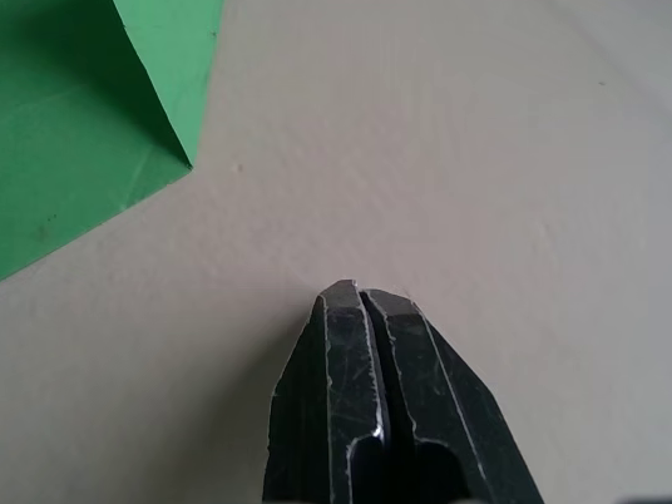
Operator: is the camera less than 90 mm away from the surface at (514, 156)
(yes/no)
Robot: No.
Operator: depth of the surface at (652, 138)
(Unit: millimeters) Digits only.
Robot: 141
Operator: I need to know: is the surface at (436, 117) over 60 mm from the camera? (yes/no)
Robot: Yes.
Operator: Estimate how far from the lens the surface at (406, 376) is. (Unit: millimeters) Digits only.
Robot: 67
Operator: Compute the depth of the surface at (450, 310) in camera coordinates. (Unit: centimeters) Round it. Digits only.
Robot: 11
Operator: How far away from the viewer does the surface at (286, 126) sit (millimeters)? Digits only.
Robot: 122
